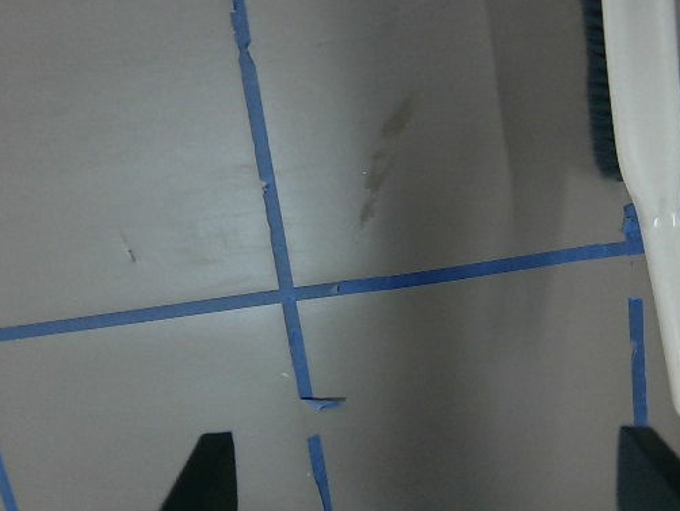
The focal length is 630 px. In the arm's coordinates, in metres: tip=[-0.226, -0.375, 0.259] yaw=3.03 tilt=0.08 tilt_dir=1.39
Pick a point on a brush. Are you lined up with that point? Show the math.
Brush: pixel (648, 152)
Going straight down, the gripper lands at: (396, 227)
Offset right in the picture ≈ 0.143 m
Offset up in the picture ≈ 0.053 m
Picture right, in the arm's axes = (cos(yaw), sin(yaw)) = (cos(3.03), sin(3.03)) = (-0.994, 0.111)
Picture up, in the arm's axes = (-sin(yaw), cos(yaw)) = (-0.111, -0.994)
Move = offset right * picture right + offset up * picture up = 0.143 * (-0.994, 0.111) + 0.053 * (-0.111, -0.994) = (-0.148, -0.037) m
Goal = tip + move = (-0.226, -0.375) + (-0.148, -0.037) = (-0.374, -0.412) m
Distance to move = sqrt((-0.148)^2 + (-0.037)^2) = 0.153 m
Lined up (within 0.02 m)? 0.153 >= 0.02, so no
